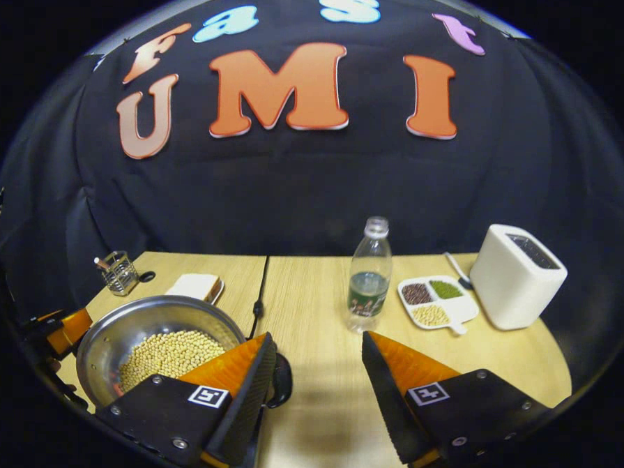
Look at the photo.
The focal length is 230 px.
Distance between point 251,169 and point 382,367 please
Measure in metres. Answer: around 0.525 m
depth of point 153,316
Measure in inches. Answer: around 10.4 in
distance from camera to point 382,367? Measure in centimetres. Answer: around 9.1 cm
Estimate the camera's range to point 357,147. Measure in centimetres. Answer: around 49.3 cm
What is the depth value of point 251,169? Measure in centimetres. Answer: around 51.1 cm
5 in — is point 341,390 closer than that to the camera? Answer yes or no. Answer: no
